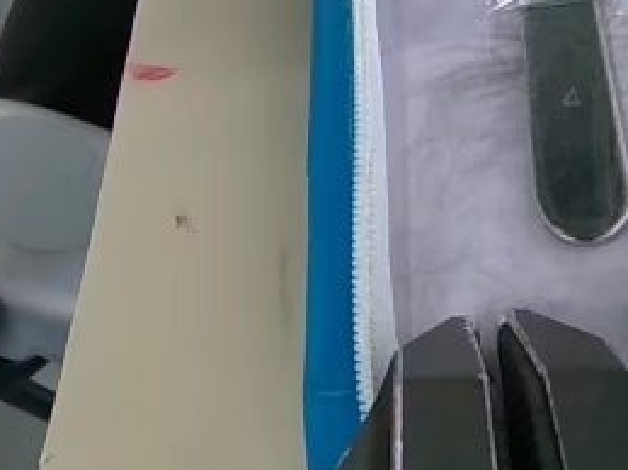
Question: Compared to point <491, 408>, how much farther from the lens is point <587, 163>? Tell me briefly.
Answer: 0.03 m more distance.

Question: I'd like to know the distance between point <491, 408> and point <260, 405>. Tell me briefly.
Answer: roughly 0.05 m

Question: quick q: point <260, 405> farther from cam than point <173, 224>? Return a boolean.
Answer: False

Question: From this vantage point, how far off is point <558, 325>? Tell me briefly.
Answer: Estimated at 0.09 m.

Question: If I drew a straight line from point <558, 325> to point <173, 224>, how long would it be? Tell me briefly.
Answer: Best guess: 0.07 m.

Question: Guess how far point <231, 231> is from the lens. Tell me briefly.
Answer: Close to 0.14 m.

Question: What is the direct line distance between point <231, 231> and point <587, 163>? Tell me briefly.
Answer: Approximately 0.05 m.

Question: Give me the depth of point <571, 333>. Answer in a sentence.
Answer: The camera is 0.09 m from point <571, 333>.

